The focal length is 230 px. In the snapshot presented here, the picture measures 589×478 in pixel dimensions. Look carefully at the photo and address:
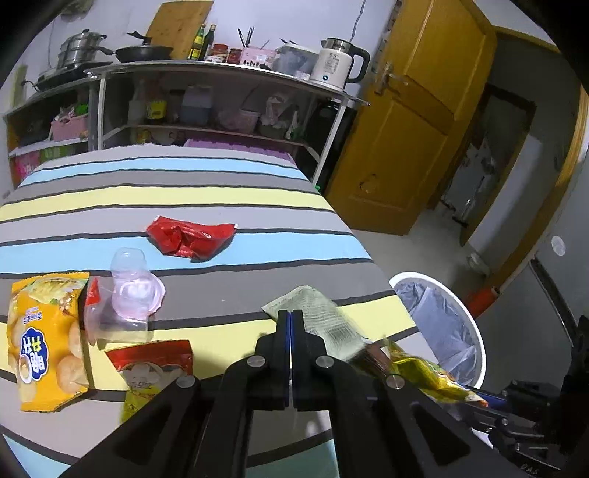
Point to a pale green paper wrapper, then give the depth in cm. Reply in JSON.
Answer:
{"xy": [324, 313], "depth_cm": 18.4}

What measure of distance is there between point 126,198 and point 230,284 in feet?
0.599

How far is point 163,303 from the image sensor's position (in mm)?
150

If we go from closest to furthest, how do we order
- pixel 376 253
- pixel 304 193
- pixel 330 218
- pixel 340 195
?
pixel 330 218
pixel 304 193
pixel 340 195
pixel 376 253

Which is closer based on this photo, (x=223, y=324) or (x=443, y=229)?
(x=223, y=324)

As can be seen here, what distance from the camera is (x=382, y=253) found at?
1301 millimetres

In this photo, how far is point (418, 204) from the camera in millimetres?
1386

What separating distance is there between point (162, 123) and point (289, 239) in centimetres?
109.9

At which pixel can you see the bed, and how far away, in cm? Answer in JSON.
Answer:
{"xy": [184, 199], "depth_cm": 25.0}

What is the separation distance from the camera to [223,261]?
20.1 cm

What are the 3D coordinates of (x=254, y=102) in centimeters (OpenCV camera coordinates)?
(-21.0, -85.5, 102.9)

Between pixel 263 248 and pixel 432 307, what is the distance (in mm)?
355

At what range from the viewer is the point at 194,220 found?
0.228 meters

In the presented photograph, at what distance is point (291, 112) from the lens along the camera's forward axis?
99.0cm

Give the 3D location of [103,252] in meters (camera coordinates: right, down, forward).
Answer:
(-0.176, -0.005, 0.158)

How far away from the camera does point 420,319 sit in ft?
1.276

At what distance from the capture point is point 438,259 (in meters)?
1.538

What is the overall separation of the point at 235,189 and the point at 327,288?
187mm

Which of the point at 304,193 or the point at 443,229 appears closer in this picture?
the point at 304,193
